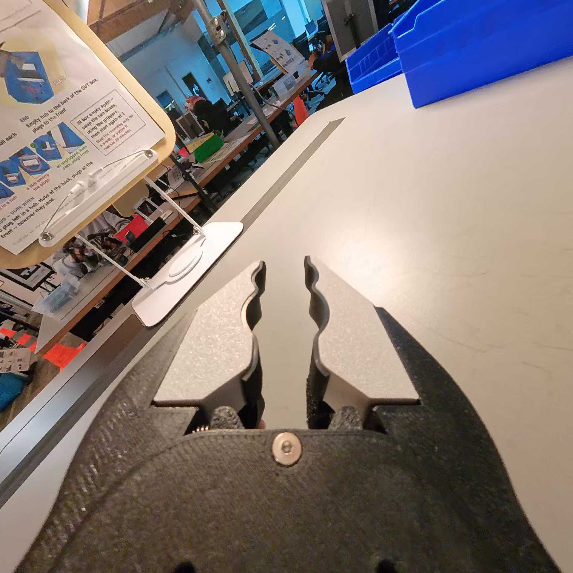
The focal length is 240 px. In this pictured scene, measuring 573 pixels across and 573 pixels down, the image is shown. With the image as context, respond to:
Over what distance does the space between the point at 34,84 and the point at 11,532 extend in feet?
1.709

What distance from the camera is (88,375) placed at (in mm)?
363

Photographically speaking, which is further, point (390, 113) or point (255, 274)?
point (390, 113)

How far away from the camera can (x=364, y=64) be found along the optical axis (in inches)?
25.13

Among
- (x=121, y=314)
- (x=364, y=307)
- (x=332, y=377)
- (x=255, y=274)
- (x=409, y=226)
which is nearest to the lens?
(x=332, y=377)

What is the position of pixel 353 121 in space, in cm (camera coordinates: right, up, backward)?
(13.2, 32.6, -47.5)

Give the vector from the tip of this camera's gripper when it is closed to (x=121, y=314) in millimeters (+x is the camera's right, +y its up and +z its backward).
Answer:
(-313, -69, -304)

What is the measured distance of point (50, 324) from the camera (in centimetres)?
142.9

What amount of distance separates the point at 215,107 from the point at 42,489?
425.2 cm

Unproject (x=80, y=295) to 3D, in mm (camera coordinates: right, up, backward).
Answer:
(-1280, -53, -1492)

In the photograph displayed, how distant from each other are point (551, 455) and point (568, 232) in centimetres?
13.3

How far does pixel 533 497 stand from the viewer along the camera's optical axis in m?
0.096

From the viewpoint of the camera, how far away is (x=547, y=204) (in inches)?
6.68

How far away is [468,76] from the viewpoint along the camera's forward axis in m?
0.311

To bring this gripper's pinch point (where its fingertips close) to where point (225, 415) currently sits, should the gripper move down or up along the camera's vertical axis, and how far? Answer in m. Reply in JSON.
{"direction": "down", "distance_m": 0.048}

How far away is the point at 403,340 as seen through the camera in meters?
0.081

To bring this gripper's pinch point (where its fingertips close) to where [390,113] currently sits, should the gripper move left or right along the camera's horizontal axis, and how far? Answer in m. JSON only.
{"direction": "right", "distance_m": 0.175}

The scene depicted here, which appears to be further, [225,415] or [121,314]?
[121,314]

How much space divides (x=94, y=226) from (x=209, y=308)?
1979mm

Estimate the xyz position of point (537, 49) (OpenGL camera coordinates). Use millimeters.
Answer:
(277, 262, -265)

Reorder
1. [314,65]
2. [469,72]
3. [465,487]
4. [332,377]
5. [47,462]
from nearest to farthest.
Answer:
1. [465,487]
2. [332,377]
3. [47,462]
4. [469,72]
5. [314,65]

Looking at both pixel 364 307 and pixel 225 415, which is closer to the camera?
pixel 225 415

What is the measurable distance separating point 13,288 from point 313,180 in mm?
6174

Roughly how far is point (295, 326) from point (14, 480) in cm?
39.3

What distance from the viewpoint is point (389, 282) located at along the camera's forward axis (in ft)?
0.643

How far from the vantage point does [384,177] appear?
0.966ft

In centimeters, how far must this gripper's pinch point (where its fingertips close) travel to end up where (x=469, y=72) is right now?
38.0
